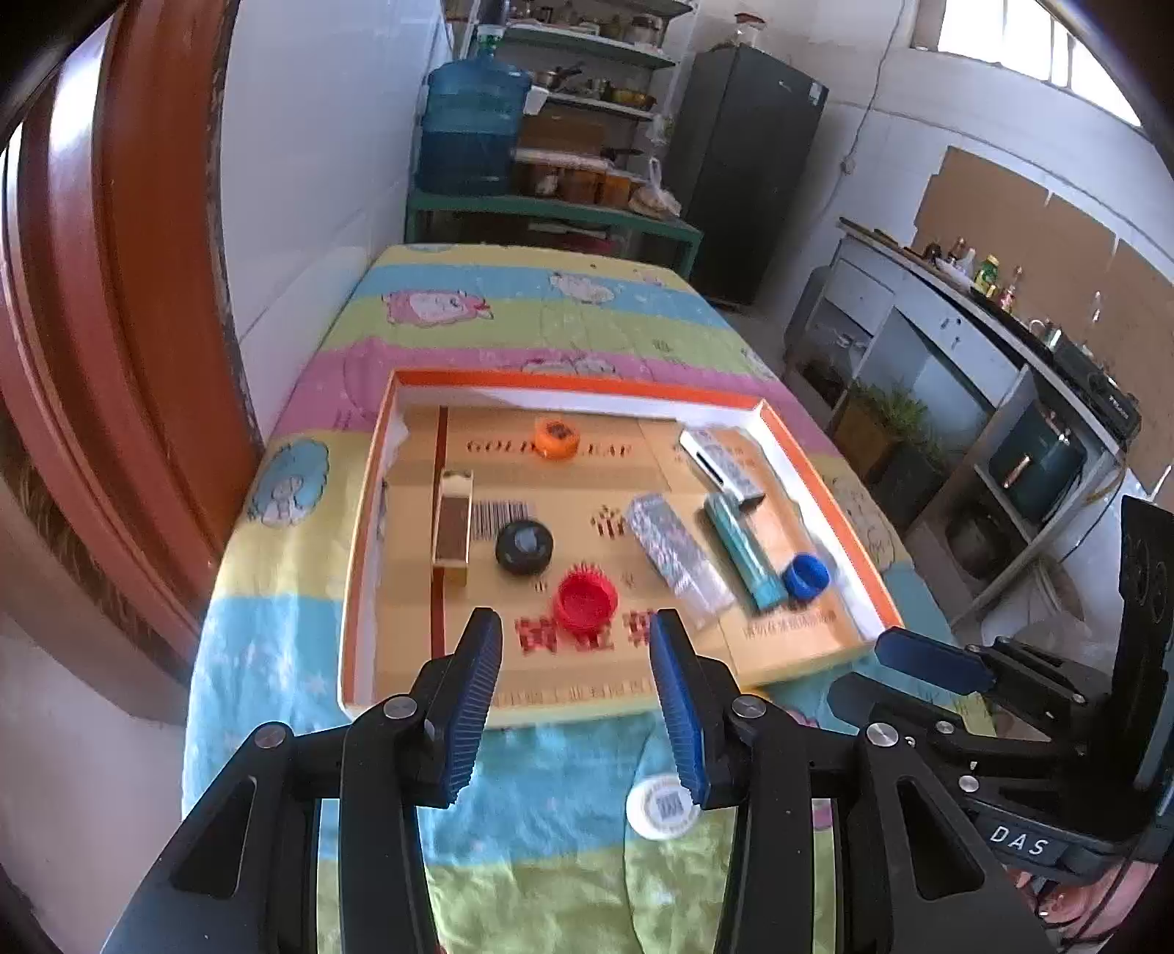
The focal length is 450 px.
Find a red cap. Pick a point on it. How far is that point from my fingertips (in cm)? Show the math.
Where the fingertips would meet: at (578, 621), depth ≈ 13.1 cm
Red cap: at (585, 597), depth ≈ 22.7 cm
Forward = object depth - fingertip depth = 22.7 - 13.1 = 9.6 cm
Right of the fingertips ≈ 0.3 cm
Down from the fingertips ≈ 1.3 cm
Total distance = √(forward² + right² + down²) = √(9.6² + 0.3² + 1.3²) = 9.7 cm
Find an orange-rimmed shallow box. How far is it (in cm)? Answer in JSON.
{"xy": [405, 610], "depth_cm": 20.4}
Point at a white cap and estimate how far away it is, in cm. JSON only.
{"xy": [662, 809], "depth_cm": 15.3}
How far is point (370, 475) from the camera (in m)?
0.222
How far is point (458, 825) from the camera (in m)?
0.144
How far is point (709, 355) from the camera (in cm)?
48.5
